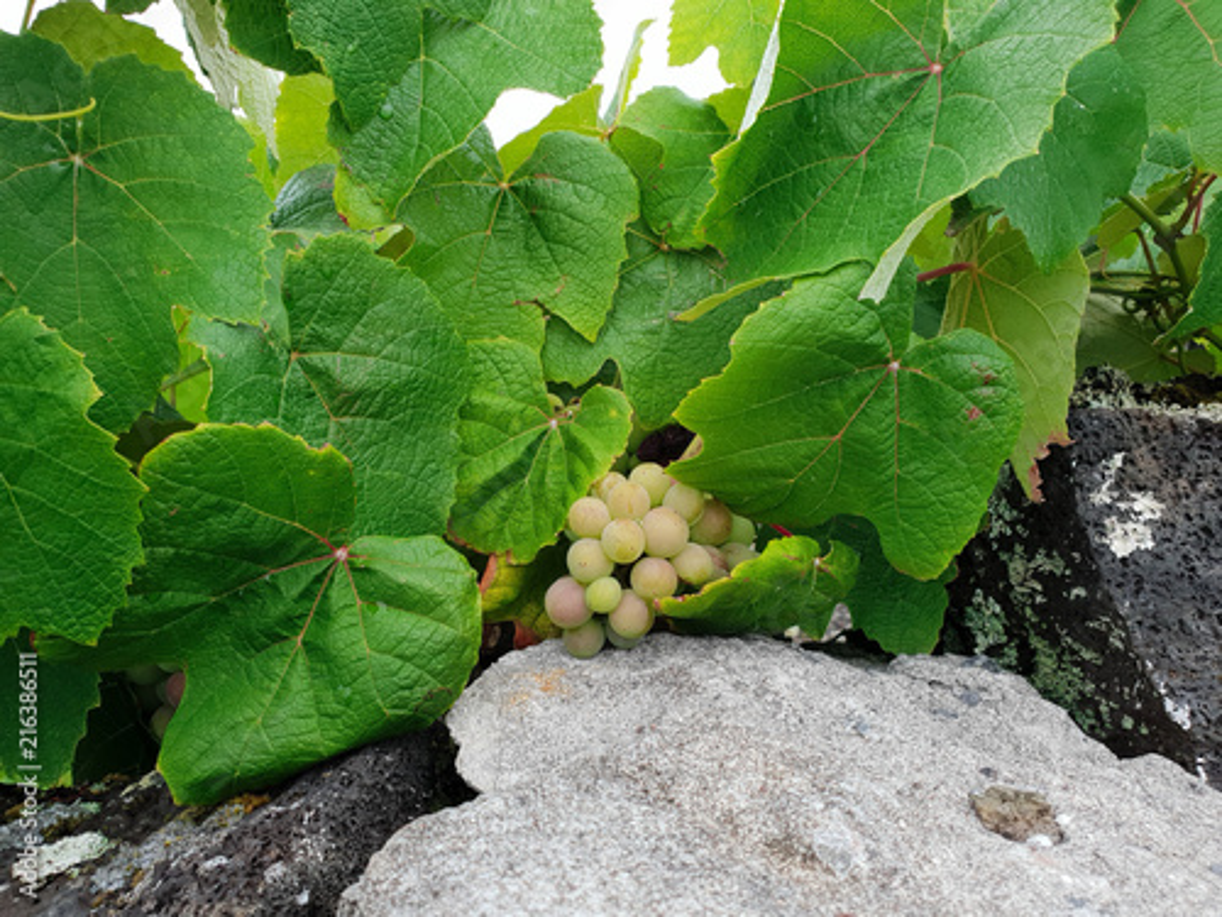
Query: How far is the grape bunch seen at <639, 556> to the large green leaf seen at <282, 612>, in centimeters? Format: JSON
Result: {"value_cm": 14.8}
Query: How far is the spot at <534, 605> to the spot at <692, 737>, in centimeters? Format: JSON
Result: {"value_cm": 11.9}
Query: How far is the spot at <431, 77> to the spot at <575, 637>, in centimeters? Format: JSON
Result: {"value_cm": 24.2}
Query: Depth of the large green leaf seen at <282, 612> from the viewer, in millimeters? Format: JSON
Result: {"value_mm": 513}
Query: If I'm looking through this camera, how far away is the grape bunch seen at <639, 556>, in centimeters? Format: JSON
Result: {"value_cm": 55.2}
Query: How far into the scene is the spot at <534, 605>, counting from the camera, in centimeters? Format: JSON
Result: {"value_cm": 58.6}
